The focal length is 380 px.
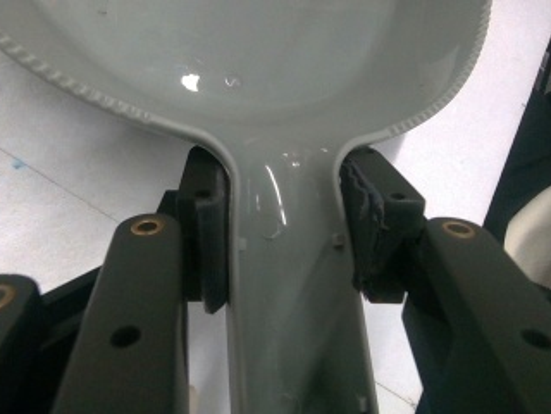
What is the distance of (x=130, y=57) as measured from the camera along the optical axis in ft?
0.355

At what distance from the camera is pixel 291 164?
0.097 m

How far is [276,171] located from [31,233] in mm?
70

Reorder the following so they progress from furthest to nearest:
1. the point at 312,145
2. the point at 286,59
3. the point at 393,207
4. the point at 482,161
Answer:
the point at 482,161 → the point at 286,59 → the point at 312,145 → the point at 393,207

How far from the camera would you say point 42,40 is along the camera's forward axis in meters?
0.088

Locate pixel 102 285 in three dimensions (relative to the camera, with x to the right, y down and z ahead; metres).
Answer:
(-0.029, 0.013, 0.061)

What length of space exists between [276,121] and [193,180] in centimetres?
4.0

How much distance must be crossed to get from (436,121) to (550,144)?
0.252 m

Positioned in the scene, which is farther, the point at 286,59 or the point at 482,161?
the point at 482,161

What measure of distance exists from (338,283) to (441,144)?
10.6cm

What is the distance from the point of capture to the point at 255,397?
0.076m

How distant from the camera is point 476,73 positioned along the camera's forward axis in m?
0.179

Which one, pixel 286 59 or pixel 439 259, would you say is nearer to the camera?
pixel 439 259

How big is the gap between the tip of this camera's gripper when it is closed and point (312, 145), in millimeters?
17

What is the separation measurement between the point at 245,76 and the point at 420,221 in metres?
0.075

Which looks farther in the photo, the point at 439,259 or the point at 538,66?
the point at 538,66

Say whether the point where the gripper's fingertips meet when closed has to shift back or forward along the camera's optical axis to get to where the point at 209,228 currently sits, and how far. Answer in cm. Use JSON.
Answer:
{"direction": "back", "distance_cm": 2.9}

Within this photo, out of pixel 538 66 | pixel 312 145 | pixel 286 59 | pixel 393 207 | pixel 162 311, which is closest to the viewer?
pixel 162 311

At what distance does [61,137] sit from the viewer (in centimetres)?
10.7

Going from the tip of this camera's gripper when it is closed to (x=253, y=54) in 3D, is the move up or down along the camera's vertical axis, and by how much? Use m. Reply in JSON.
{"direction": "up", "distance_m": 0.047}

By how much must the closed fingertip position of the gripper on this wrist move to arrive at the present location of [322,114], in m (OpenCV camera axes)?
(0.016, -0.025, 0.013)

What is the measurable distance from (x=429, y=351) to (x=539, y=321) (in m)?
0.022

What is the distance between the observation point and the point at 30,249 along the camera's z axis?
0.328 feet

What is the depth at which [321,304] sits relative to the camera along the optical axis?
0.084 m

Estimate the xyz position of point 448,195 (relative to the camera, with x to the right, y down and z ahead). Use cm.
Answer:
(7.3, -0.5, 16.1)

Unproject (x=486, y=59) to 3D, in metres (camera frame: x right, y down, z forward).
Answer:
(0.101, -0.071, 0.183)

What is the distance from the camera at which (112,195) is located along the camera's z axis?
0.110m
